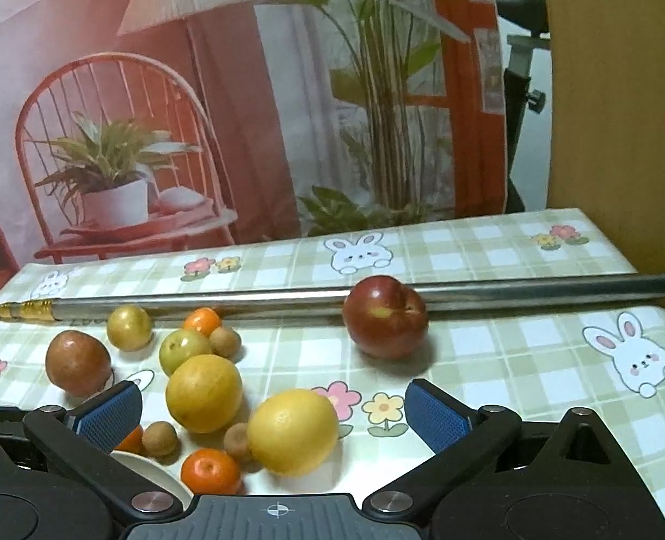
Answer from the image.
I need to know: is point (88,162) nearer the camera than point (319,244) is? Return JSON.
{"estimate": false}

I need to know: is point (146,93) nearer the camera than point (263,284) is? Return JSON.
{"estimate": false}

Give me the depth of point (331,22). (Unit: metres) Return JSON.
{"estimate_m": 0.539}

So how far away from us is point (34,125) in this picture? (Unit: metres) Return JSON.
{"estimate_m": 0.569}

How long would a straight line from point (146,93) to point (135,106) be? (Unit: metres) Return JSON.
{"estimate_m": 0.029}

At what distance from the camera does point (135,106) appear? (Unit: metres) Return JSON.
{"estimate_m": 0.583}

